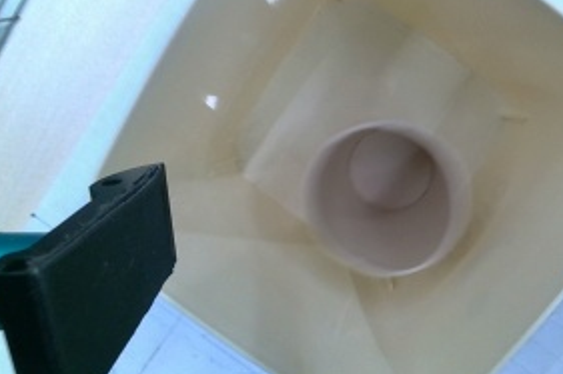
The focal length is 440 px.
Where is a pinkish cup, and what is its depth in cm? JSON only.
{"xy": [387, 197], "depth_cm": 28.6}
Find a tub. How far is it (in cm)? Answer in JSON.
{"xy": [553, 99], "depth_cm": 20.4}
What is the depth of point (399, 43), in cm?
27.3
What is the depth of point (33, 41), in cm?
30.7
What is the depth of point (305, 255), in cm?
26.2
